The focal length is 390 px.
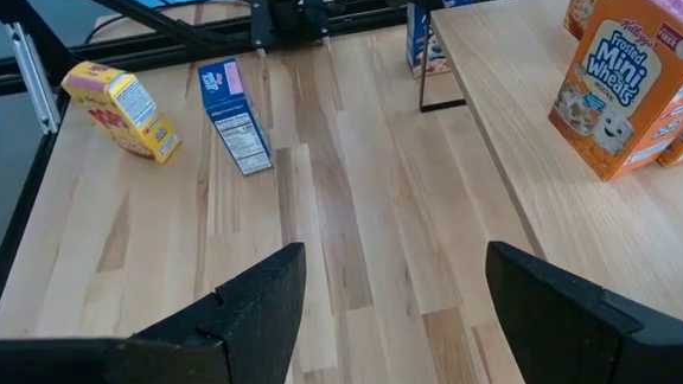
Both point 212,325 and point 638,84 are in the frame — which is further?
point 638,84

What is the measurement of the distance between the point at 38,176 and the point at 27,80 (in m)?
0.15

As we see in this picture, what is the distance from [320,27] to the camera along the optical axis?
0.61 metres

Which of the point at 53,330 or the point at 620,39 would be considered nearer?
the point at 620,39

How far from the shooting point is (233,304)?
0.231 ft

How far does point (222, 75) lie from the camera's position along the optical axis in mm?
422

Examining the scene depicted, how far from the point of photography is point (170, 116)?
57.6 centimetres

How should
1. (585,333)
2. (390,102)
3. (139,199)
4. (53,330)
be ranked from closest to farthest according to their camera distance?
(585,333), (53,330), (139,199), (390,102)

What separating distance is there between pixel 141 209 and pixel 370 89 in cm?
34.5

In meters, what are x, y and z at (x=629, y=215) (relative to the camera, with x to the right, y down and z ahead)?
(0.199, 0.016, 0.252)

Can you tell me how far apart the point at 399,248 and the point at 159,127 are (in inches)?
13.27

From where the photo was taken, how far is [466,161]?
1.546ft

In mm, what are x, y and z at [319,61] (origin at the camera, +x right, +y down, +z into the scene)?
(-33, -207, 609)

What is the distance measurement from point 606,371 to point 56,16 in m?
0.95

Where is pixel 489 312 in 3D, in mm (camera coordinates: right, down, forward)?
(146, 119, 370)

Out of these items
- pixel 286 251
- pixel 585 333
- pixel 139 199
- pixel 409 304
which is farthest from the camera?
pixel 139 199

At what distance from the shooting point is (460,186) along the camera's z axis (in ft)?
1.49

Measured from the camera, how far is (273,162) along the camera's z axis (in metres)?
0.51

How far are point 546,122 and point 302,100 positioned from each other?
35.1cm

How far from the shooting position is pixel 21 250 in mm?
475

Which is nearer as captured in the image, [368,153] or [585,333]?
[585,333]

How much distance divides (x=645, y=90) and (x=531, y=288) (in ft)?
0.66

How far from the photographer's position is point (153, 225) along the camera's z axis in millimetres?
474
